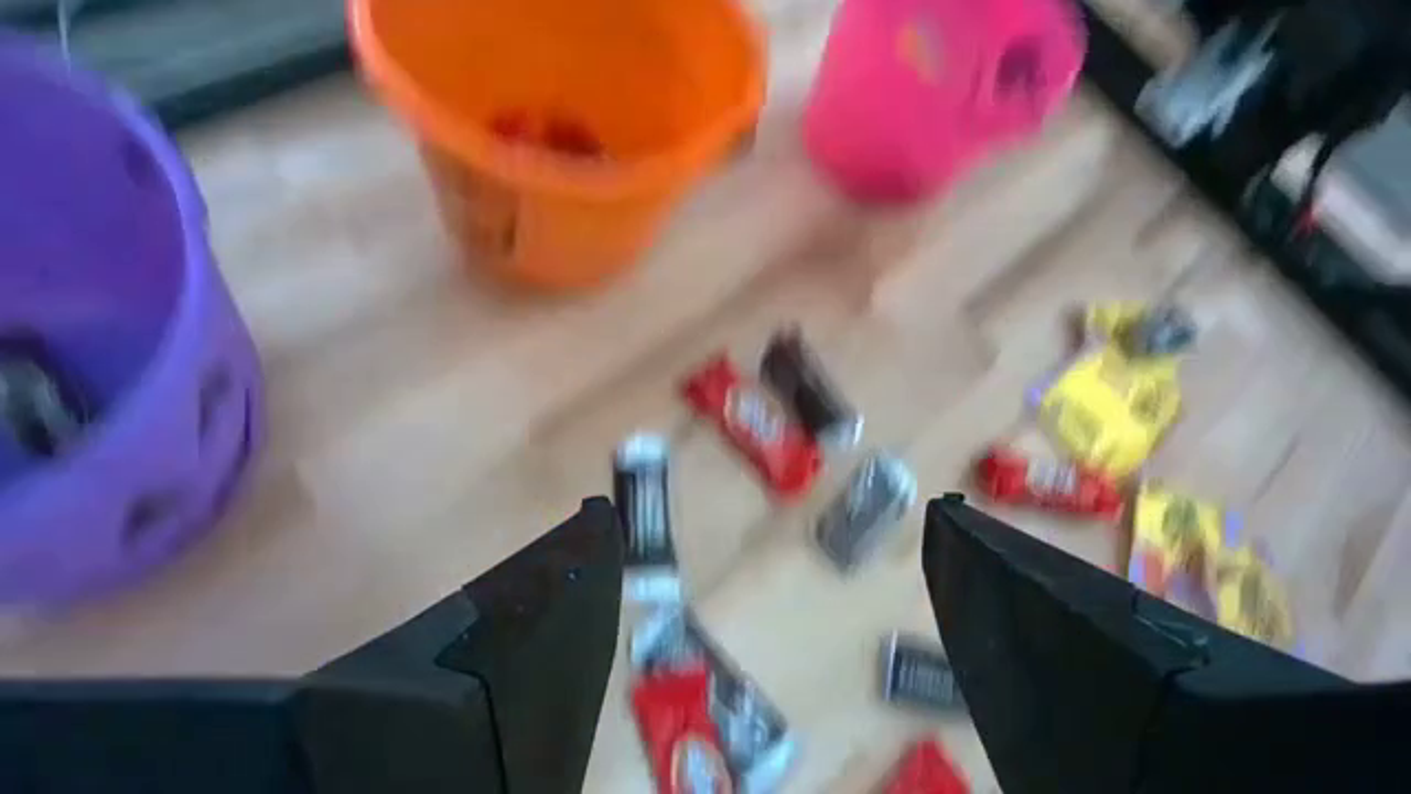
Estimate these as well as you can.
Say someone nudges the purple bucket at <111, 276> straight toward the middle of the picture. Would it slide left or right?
Right.
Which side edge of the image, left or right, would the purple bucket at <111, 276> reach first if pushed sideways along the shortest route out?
Left.
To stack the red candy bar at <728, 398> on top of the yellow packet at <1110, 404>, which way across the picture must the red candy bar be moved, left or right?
Right.
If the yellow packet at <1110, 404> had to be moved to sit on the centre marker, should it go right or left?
Left.
